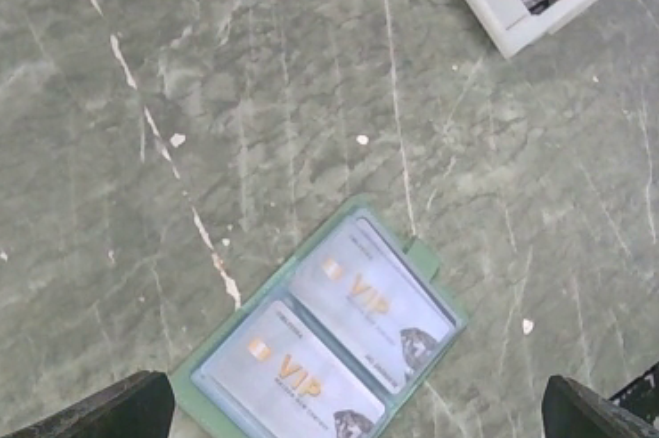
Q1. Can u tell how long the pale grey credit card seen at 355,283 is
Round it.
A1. 0.09 m

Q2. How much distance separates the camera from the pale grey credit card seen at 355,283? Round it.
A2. 0.39 m

